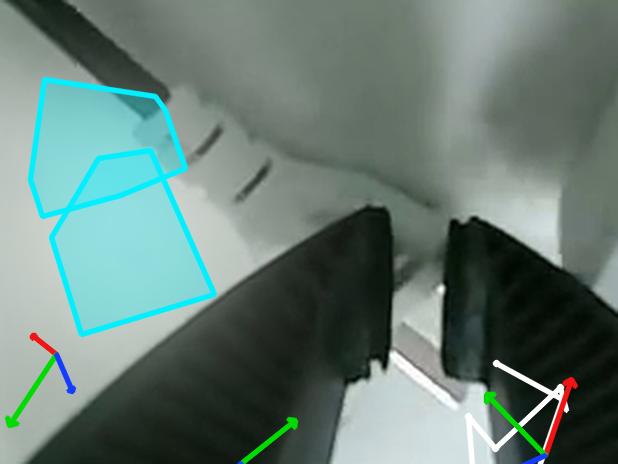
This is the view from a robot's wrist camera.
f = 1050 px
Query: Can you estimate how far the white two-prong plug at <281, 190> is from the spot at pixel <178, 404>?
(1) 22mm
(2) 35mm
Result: 2
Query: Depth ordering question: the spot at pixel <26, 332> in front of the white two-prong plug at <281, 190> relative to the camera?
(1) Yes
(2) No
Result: 2
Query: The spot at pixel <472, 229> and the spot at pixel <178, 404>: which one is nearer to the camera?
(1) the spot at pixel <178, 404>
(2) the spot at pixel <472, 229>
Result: 1
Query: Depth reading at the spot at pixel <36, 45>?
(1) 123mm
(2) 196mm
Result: 1
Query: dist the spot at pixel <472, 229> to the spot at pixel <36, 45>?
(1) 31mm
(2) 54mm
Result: 2
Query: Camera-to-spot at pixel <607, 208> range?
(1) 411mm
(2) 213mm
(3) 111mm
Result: 3
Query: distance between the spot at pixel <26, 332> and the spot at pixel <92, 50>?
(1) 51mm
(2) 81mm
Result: 1
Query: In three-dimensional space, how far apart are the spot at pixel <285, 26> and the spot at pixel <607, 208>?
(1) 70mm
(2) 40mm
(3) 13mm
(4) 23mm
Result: 2
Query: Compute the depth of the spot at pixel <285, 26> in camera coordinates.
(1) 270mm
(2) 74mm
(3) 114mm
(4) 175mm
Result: 3
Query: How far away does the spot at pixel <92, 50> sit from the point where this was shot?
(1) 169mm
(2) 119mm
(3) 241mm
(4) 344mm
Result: 2
